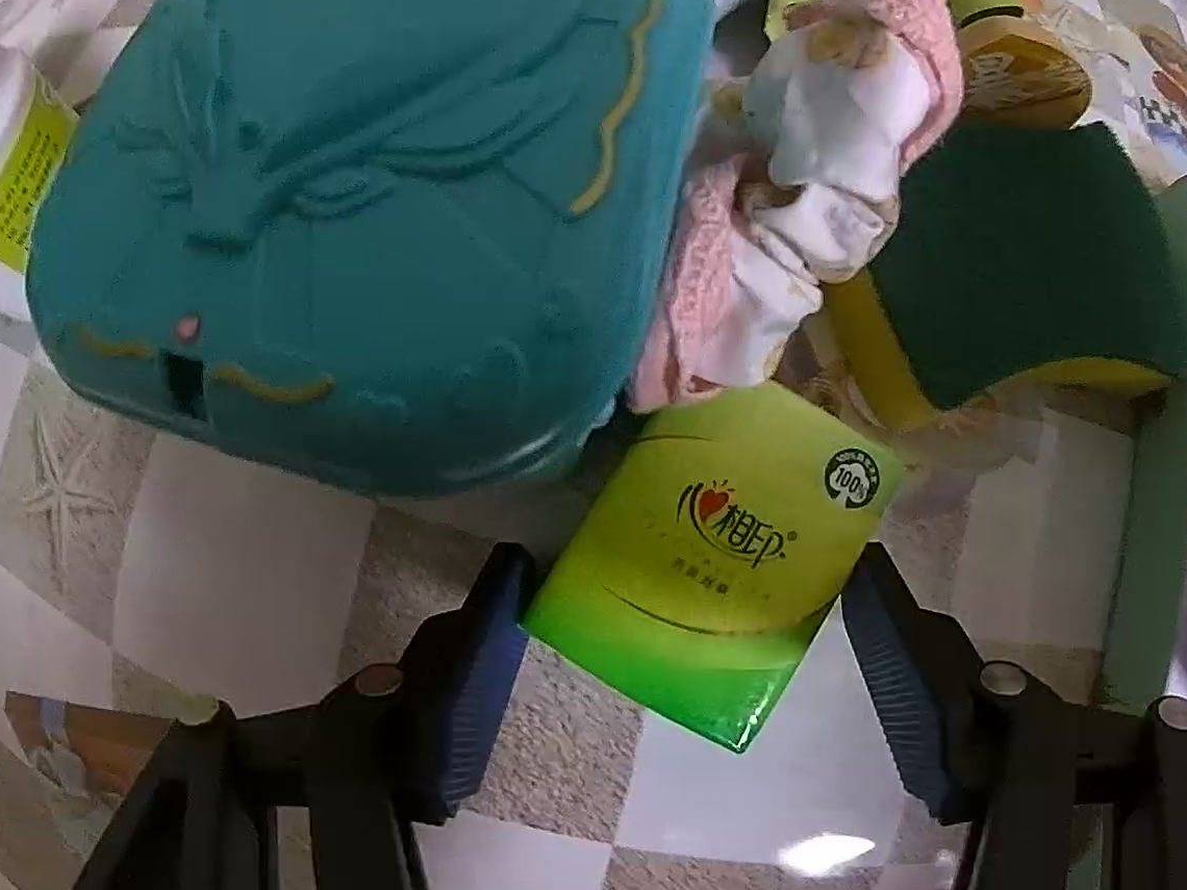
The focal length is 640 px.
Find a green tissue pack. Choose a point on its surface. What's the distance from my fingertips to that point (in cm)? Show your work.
Where the fingertips would meet: pixel (682, 559), depth: about 13.1 cm
Green tissue pack: pixel (695, 586), depth: about 10.7 cm
Forward = object depth - fingertip depth = 10.7 - 13.1 = -2.4 cm
Right of the fingertips: about 0.2 cm
Down from the fingertips: about -0.1 cm
Total distance = sqrt(forward^2 + right^2 + down^2) = sqrt((-2.4)^2 + 0.2^2 + (-0.1)^2) = 2.4 cm
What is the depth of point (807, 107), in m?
0.072
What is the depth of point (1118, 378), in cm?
13.8
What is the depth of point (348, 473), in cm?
5.2
